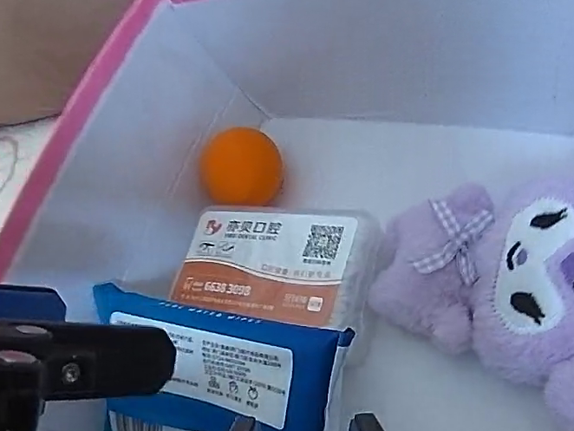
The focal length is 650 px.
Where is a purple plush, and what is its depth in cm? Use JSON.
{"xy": [531, 285], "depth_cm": 20.8}
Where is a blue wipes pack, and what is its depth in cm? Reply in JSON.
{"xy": [231, 381], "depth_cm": 24.0}
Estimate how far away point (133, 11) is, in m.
0.264
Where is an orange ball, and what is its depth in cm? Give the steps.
Pixel: (242, 161)
Edge pixels: (198, 166), (283, 166)
Apparent size = 283 - 198 = 85 px
Physical size ≈ 4.2 cm
Distance = focal length · physical size / apparent size = 650 · 4.2 / 85 = 32.1 cm
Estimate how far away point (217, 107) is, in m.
0.320
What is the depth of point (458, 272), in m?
0.226
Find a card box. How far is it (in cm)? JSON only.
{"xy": [279, 264], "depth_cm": 26.3}
